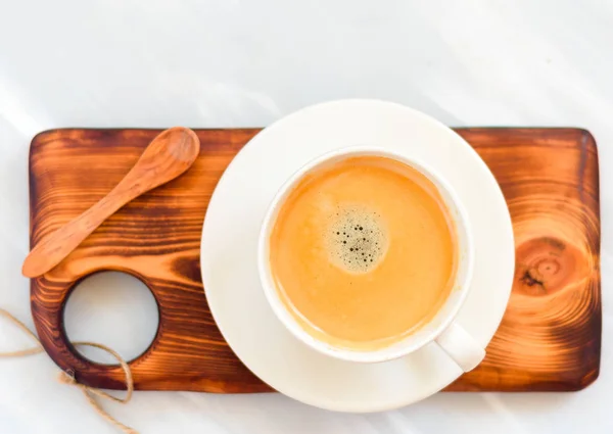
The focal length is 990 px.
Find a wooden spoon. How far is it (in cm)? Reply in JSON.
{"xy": [132, 186], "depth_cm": 47.6}
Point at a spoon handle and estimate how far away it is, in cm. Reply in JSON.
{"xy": [76, 231], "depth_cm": 47.8}
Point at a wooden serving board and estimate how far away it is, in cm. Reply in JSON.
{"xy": [173, 255], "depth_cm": 48.2}
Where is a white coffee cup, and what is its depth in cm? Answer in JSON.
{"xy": [423, 334], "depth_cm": 42.5}
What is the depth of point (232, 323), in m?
0.45
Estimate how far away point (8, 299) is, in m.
0.52
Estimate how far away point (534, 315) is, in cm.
48.1
